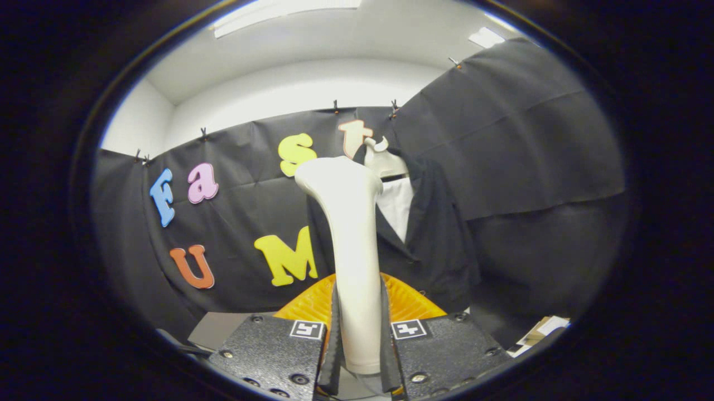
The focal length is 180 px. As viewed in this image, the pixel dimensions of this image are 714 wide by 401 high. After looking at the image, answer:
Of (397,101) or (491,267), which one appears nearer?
(491,267)

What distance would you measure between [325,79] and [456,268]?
1.263m

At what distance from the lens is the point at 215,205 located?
62.0 cm

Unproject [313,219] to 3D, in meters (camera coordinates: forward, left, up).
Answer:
(0.404, 0.111, -0.044)

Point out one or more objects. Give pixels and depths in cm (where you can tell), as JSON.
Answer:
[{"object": "white shirt", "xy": [397, 203], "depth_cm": 42.0}, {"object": "pale hanger", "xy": [385, 159]}, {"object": "grey flat box", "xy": [215, 328]}, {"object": "black jacket", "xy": [440, 234], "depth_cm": 42.1}, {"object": "garment steamer", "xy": [351, 239]}]

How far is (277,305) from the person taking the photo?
27.00 inches

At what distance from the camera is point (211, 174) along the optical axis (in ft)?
2.014

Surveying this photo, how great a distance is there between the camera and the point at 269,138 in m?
0.712

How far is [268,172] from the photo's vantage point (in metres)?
0.723

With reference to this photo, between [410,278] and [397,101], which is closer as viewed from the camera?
[410,278]

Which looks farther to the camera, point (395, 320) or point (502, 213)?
point (502, 213)

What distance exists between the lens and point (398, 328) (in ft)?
0.204

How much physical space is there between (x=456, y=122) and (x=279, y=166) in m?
0.799

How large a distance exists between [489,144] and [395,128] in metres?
0.600

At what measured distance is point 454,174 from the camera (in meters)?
0.684

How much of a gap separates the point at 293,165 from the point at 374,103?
66.3 centimetres

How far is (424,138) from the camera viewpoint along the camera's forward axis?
78.8cm

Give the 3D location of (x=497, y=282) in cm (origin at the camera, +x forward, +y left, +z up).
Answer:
(55.7, -61.8, -41.7)
